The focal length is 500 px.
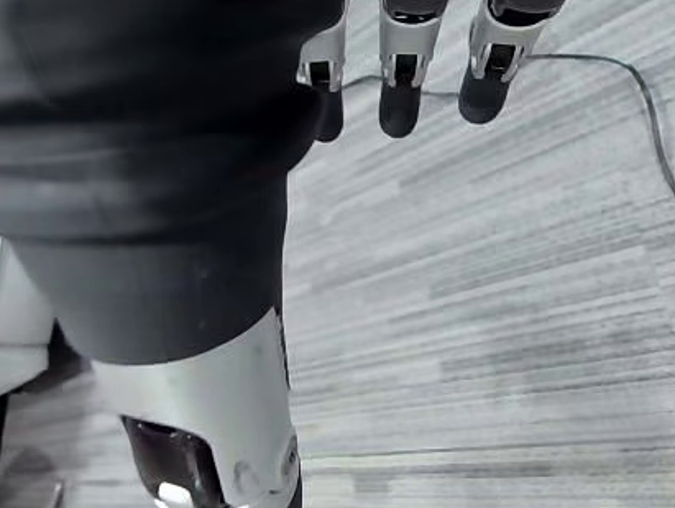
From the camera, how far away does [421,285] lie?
30.78 inches

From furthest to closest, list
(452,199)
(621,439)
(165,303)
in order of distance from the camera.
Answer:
(452,199) → (621,439) → (165,303)

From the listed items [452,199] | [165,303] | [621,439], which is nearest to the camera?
[165,303]

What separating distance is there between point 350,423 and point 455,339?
0.778 ft

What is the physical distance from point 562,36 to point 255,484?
31.07 inches

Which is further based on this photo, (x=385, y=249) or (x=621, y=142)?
(x=385, y=249)

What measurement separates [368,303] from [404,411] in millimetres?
182

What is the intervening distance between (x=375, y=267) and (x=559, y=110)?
36.7 cm

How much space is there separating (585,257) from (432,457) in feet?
1.14

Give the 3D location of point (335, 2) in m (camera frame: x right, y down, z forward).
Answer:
(0.000, -0.031, 0.059)

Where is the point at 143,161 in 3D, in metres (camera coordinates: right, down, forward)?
(-0.020, -0.010, 0.050)

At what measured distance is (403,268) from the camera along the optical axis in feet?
2.65

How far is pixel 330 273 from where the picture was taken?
3.002 feet

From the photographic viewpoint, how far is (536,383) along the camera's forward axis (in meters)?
0.64

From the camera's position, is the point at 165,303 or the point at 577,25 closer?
the point at 165,303

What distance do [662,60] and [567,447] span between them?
485 millimetres

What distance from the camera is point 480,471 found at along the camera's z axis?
672 millimetres

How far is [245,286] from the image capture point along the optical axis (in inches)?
2.40

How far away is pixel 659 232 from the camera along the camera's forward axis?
580 mm

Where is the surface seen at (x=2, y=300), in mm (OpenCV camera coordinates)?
(-834, 114, 1218)

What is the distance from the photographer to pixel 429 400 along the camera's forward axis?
0.74m

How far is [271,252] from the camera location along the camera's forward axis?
6.5cm
